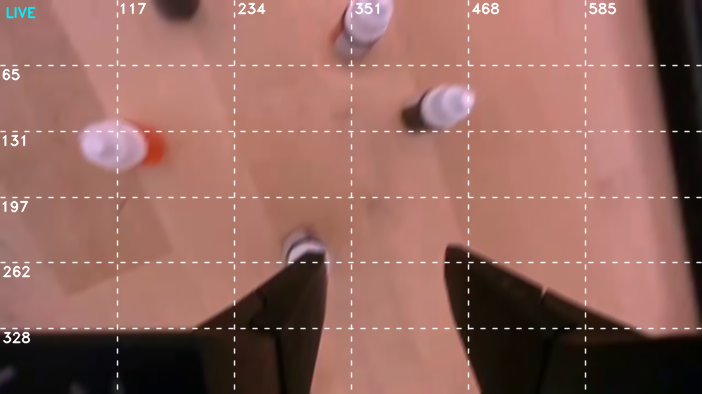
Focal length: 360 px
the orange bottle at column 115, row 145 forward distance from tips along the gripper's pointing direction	18 millimetres
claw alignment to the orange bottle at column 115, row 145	left: 89 millimetres / up: 32 millimetres
